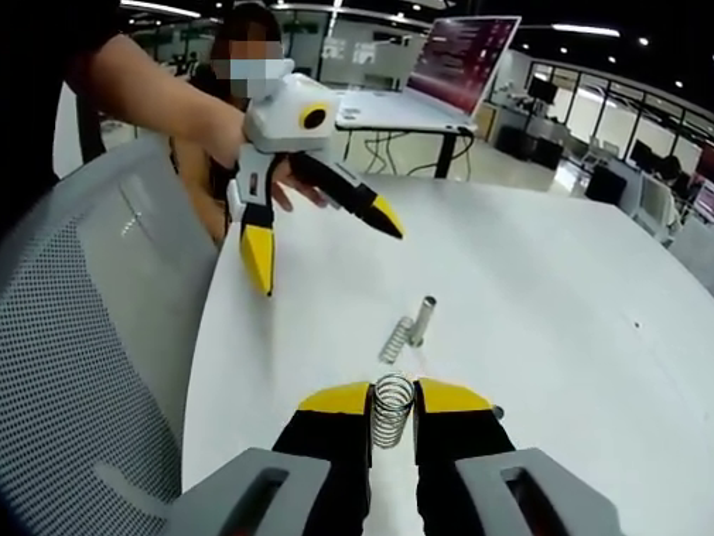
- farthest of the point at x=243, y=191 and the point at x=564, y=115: point at x=564, y=115
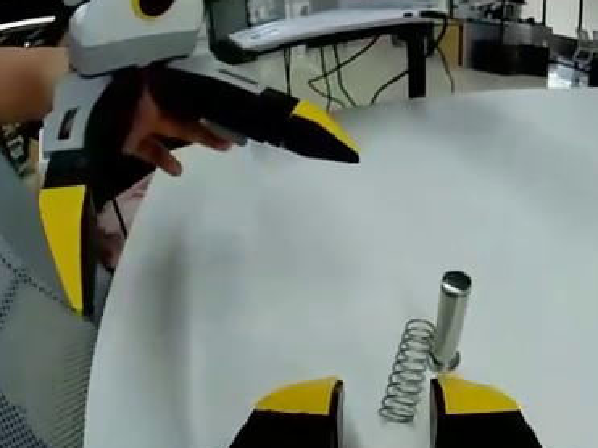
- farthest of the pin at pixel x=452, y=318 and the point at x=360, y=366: point at x=360, y=366
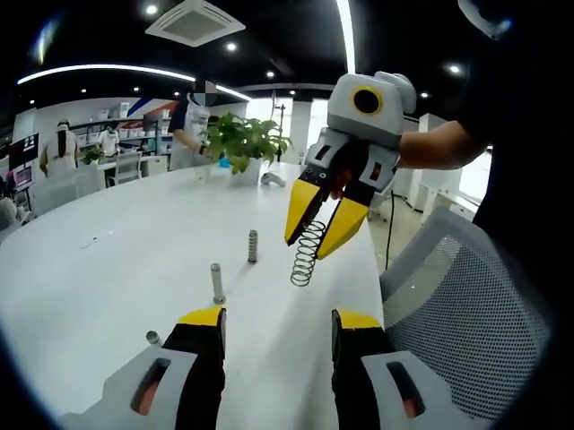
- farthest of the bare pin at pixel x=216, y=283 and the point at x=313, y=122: point at x=313, y=122
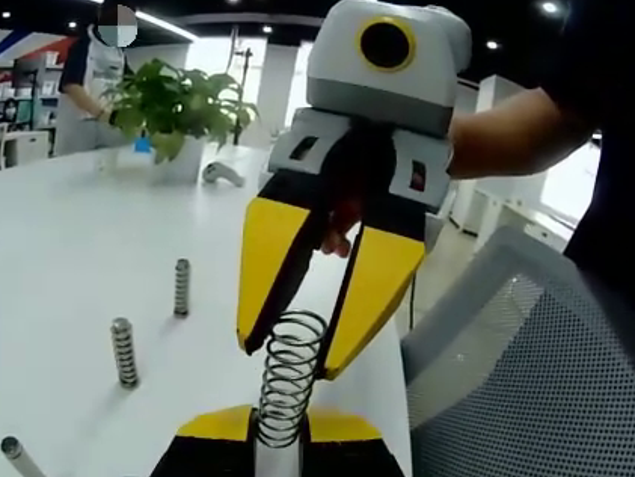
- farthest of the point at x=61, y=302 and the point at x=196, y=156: point at x=196, y=156
